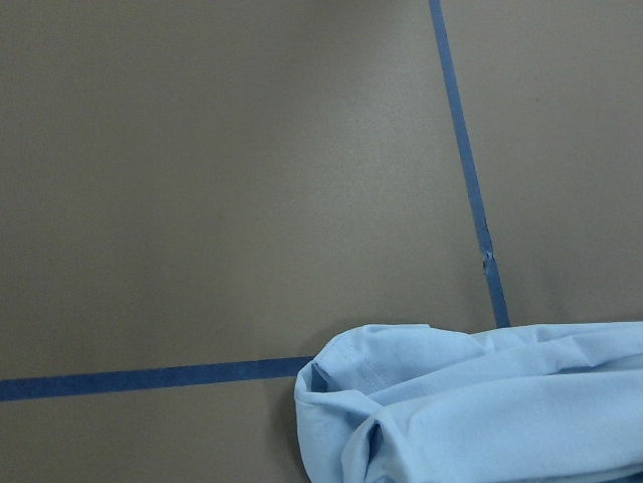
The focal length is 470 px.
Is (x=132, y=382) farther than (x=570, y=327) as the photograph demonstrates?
No

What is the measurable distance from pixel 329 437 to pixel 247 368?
5.7 centimetres

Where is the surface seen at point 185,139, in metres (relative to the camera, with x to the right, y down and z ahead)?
(-0.085, -0.065, 0.290)

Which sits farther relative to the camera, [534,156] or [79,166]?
[534,156]

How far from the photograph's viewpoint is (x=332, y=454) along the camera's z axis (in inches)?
9.40

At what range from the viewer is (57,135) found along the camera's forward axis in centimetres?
27.3

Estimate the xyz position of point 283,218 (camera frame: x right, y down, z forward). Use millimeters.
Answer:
(-24, -16, 288)

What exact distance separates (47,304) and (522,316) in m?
0.28

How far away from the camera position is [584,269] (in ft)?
1.07

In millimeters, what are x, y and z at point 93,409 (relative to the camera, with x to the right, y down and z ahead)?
(-115, 83, 234)

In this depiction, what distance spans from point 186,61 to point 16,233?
14.8cm

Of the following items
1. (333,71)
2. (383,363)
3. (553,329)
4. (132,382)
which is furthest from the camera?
(333,71)

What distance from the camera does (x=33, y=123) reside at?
0.27 m

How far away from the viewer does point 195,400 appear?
0.25 meters

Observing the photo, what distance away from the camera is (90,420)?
23.3 cm

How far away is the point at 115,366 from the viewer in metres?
0.24

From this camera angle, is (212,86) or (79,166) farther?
(212,86)

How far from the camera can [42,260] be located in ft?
0.82

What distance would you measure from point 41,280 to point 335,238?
16.5 centimetres

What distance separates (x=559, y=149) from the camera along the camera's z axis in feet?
1.17

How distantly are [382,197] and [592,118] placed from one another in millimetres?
201

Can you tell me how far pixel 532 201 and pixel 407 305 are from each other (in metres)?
0.13

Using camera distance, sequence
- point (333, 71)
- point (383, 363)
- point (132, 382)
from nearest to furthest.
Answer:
point (132, 382), point (383, 363), point (333, 71)
